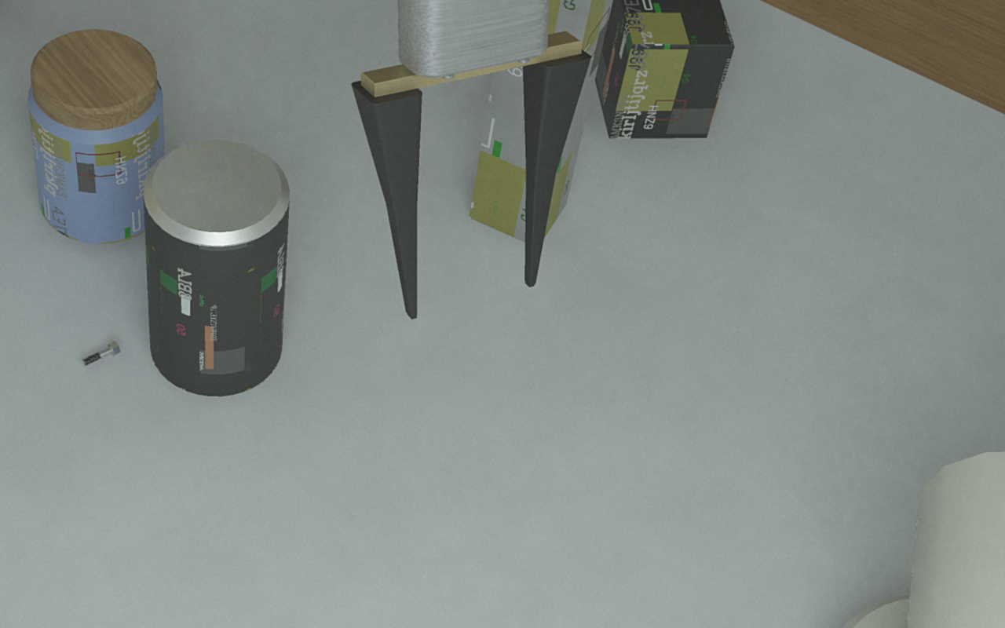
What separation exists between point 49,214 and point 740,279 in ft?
1.226

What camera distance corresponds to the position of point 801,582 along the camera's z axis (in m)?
0.844

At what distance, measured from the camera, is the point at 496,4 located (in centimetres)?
67.5

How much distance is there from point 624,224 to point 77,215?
0.299 meters

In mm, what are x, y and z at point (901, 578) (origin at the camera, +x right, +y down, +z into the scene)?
(195, 129, 853)

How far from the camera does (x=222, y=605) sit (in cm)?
79.6

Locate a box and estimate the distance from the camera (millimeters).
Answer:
(663, 67), 982 millimeters

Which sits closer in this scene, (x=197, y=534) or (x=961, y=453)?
(x=197, y=534)

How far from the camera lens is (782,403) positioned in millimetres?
913

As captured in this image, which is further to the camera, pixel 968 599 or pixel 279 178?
pixel 279 178

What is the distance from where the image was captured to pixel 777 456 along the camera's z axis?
2.922 feet

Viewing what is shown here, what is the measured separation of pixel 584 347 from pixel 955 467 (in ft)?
0.816

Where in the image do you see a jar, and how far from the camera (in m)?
(95,133), 0.858 m

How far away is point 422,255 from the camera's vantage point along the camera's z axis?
946 mm

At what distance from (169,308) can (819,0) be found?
5.974 feet

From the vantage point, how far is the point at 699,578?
838 mm

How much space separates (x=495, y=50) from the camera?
0.685 m

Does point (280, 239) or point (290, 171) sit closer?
point (280, 239)

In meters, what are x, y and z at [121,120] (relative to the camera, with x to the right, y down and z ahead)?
(-0.187, -0.095, 0.856)
